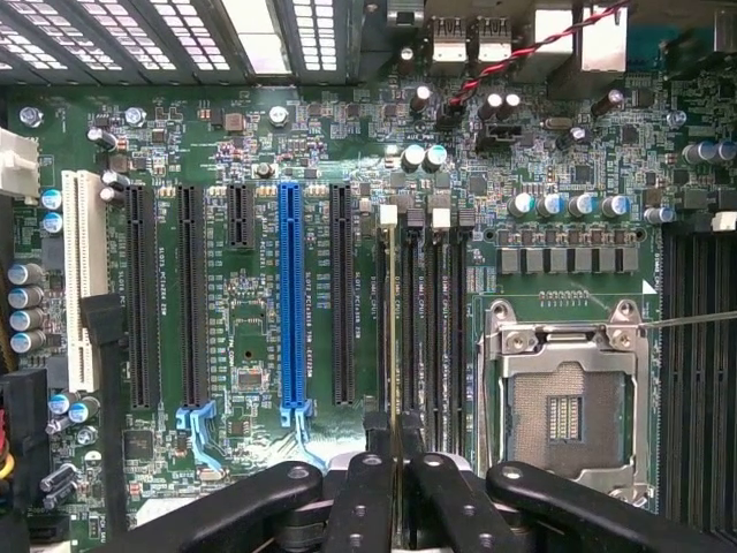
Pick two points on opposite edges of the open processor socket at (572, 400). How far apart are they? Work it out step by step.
True span ≈ 7.3 cm
Endpoints: (484, 399), (647, 401)
Apparent span = √((647 - 484)² + (401 - 399)²) = 163 px
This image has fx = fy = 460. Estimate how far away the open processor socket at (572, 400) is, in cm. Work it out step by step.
Distance from the camera = focal length × true span / apparent span = 460 × 7.3 / 163 = 20.6 cm
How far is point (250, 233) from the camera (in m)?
0.184
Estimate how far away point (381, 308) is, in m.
0.191
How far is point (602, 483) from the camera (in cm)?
19.4
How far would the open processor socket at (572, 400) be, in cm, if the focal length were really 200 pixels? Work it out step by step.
Distance from the camera = focal length × true span / apparent span = 200 × 7.3 / 163 = 9.0 cm
